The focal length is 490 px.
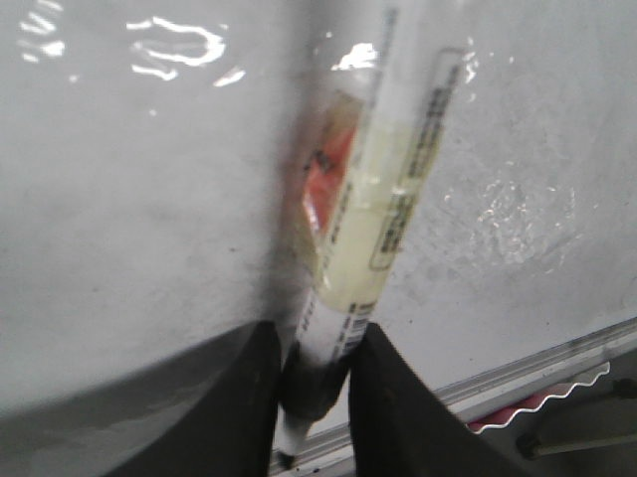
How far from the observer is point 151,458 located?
0.207 ft

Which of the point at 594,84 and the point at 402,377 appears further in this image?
the point at 594,84

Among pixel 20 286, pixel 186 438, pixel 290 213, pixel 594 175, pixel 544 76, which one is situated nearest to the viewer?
pixel 186 438

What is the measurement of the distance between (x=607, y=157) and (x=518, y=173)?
0.049 meters

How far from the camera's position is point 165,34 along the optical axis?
8.5 cm

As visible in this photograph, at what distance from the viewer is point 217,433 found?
2.74 inches

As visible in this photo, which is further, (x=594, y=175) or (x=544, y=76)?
(x=594, y=175)

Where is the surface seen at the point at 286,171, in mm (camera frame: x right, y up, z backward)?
(-7, 11, -109)

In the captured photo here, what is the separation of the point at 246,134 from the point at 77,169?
0.032 m

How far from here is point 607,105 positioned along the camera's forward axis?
0.540 feet

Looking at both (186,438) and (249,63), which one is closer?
(186,438)

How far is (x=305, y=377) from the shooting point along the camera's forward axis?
103 mm

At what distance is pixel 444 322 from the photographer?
16.8 cm

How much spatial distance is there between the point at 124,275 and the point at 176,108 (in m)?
0.035

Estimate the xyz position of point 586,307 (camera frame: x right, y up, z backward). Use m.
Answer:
(0.121, -0.040, -0.224)

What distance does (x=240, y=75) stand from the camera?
95mm

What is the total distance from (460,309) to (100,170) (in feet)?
0.412

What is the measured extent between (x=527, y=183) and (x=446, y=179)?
0.037 meters

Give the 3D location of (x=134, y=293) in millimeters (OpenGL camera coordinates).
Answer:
(-38, -16, -102)

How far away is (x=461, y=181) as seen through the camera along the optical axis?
142 mm

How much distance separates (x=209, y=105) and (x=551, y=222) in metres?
0.135

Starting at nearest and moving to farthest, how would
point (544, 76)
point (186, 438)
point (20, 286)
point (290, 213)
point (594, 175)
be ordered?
1. point (186, 438)
2. point (20, 286)
3. point (290, 213)
4. point (544, 76)
5. point (594, 175)

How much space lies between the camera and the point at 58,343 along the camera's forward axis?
0.322ft
